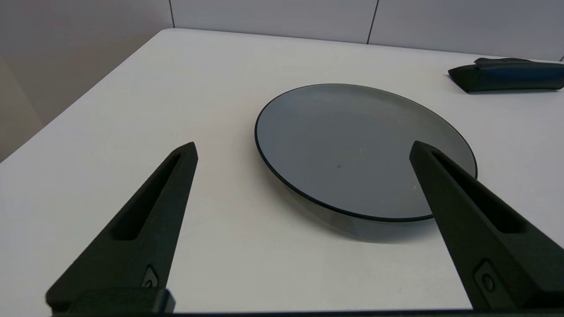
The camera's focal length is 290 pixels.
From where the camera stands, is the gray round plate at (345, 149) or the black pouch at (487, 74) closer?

the gray round plate

